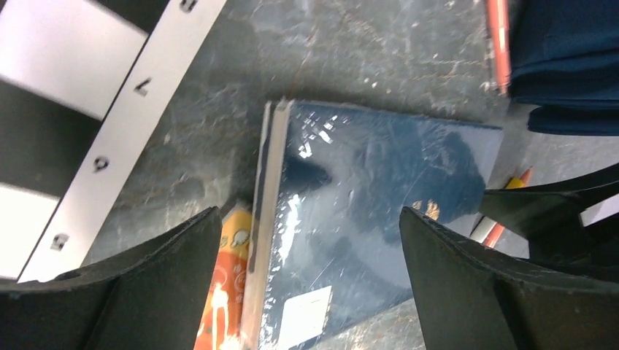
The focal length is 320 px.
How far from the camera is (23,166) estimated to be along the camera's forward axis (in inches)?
4.55

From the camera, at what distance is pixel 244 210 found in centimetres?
17.0

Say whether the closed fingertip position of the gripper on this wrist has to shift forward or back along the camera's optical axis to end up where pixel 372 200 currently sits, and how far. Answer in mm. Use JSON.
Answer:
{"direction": "forward", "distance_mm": 32}

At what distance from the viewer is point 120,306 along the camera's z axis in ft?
0.234

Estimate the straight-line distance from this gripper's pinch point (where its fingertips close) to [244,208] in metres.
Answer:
0.042

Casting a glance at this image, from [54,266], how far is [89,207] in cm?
3.0

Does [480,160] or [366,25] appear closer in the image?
[366,25]

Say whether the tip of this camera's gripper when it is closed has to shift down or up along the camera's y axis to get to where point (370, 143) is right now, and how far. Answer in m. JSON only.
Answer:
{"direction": "up", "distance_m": 0.036}

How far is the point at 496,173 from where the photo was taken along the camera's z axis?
32.6cm

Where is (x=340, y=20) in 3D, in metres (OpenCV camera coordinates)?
(0.014, -0.082, 0.165)

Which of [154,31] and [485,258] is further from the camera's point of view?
[154,31]

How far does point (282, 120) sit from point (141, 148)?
62mm

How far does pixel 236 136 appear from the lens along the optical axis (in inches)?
6.22

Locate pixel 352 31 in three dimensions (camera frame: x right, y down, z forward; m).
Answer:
(0.021, -0.079, 0.171)

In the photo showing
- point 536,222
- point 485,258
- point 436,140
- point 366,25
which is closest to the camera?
point 485,258

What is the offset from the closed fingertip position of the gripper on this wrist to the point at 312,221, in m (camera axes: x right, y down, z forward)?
(0.001, 0.004, 0.008)

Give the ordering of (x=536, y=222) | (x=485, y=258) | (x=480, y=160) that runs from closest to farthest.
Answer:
(x=485, y=258)
(x=480, y=160)
(x=536, y=222)

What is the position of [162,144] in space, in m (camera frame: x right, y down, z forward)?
(-0.068, -0.014, 0.140)

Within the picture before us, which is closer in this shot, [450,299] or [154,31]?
[450,299]

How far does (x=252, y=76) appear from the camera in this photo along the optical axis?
0.151 m

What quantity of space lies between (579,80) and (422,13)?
0.407ft

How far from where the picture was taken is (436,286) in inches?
4.10

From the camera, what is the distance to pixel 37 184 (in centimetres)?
12.0

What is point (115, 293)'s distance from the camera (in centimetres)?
6.9

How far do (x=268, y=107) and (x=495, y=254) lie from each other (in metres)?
0.116

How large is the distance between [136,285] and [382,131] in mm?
131

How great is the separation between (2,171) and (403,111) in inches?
8.12
